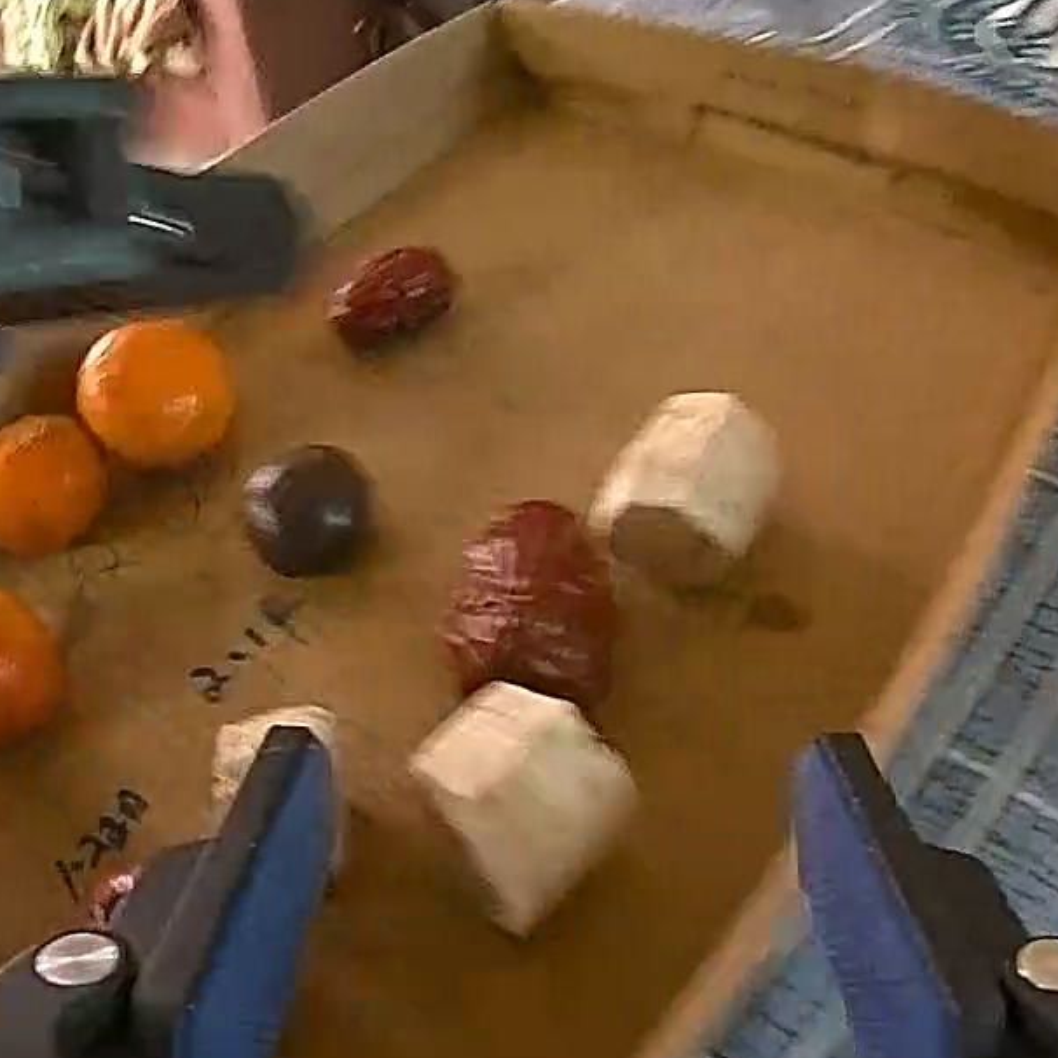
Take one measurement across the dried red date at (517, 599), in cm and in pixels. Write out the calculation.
True size: about 2.7 cm
Edge pixels: (456, 591), (617, 613)
Size in pixels = sqrt((617 - 456)^2 + (613 - 591)^2) = 162 px
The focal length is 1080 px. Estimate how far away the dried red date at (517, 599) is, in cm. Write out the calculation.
Depth = focal length * true size / size in pixels = 1080 * 2.7 / 162 = 18.0 cm
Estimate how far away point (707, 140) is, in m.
0.302
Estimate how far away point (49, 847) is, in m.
0.173
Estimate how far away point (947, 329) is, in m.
0.244
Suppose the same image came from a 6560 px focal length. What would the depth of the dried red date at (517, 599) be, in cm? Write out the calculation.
Depth = focal length * true size / size in pixels = 6560 * 2.7 / 162 = 109.3 cm
